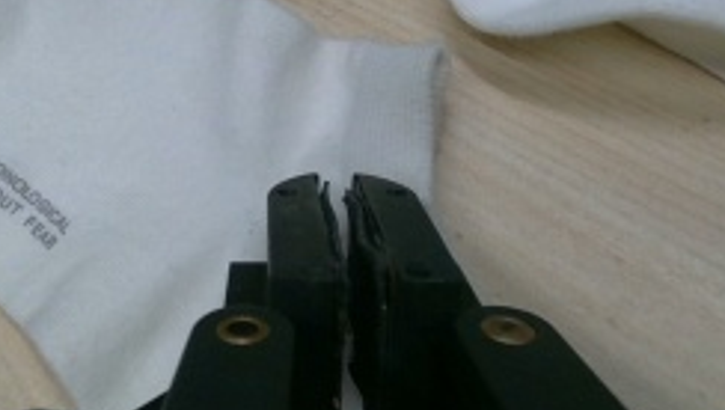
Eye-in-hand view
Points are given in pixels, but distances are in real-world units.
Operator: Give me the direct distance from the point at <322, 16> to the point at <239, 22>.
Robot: 1.8 centimeters
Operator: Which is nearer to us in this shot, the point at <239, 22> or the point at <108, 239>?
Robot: the point at <108, 239>
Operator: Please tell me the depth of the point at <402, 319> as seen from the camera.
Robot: 7.2 centimeters
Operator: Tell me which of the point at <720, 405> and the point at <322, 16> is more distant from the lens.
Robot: the point at <322, 16>
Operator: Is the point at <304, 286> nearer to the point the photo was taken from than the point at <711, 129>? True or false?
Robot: true
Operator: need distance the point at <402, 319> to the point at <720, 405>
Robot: 5.9 centimeters
